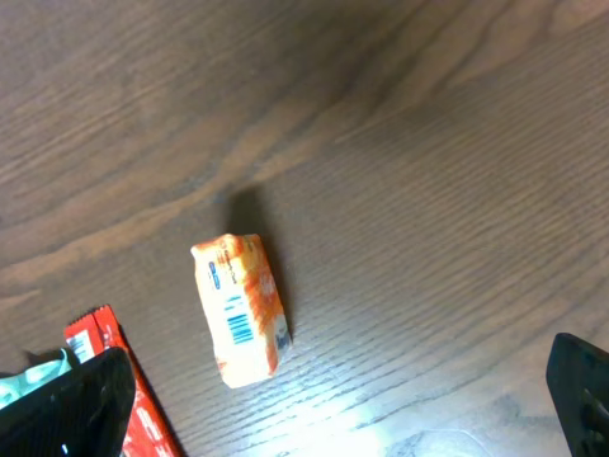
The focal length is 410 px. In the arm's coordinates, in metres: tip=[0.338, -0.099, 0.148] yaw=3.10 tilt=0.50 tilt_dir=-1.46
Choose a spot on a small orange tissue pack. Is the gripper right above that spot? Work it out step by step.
Small orange tissue pack: pixel (242, 309)
Where the gripper would land: (353, 300)
Offset right in the image: about -0.053 m
Offset up in the image: about 0.000 m
Image right, in the arm's axes = (cos(yaw), sin(yaw)) = (cos(3.10), sin(3.10)) = (-0.999, 0.042)
Image up, in the arm's axes = (-sin(yaw), cos(yaw)) = (-0.042, -0.999)
Move = offset right * image right + offset up * image up = -0.053 * (-0.999, 0.042) + 0.000 * (-0.042, -0.999) = (0.053, -0.002) m
Target = tip + move = (0.338, -0.099) + (0.053, -0.002) = (0.391, -0.101) m
Distance to move = sqrt(0.053^2 + (-0.002)^2) = 0.053 m
Lined up (within 0.02 m)? 0.053 >= 0.02, so no
